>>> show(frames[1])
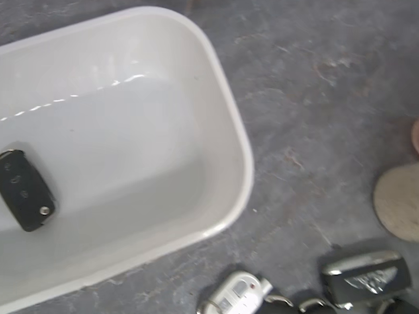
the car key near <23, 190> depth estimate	0.19 m
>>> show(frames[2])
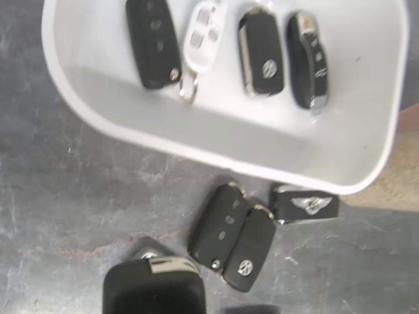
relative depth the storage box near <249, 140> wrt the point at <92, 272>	0.07 m
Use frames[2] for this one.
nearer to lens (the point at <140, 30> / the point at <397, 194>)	The point at <140, 30>
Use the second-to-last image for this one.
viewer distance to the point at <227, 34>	0.28 m
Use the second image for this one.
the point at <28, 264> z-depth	0.16 m
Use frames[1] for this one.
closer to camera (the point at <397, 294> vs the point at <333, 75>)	The point at <397, 294>
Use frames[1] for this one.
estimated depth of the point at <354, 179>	0.28 m
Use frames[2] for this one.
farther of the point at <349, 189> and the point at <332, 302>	The point at <332, 302>
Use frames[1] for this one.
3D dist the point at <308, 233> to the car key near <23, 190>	0.25 m
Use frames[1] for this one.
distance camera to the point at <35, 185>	0.20 m
